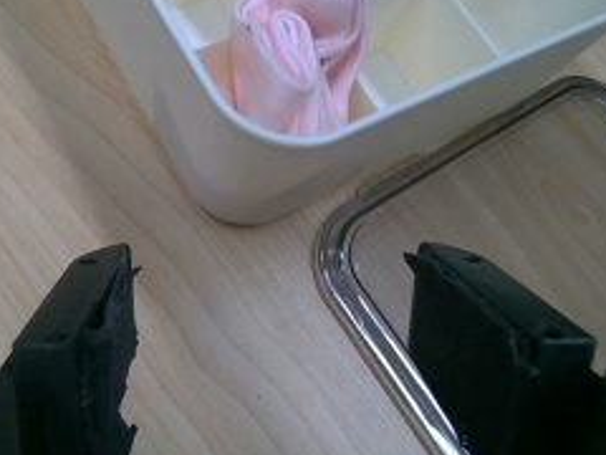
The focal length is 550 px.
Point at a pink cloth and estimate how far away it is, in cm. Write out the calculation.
Pixel: (299, 31)
Opposite edges: (233, 46), (362, 46)
Apparent size = 362 - 233 = 129 px
Actual size ≈ 4.4 cm
Distance from the camera = focal length · actual size / apparent size = 550 · 4.4 / 129 = 18.8 cm
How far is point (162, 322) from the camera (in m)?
0.20
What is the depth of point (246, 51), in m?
0.18
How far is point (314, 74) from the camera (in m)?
0.17
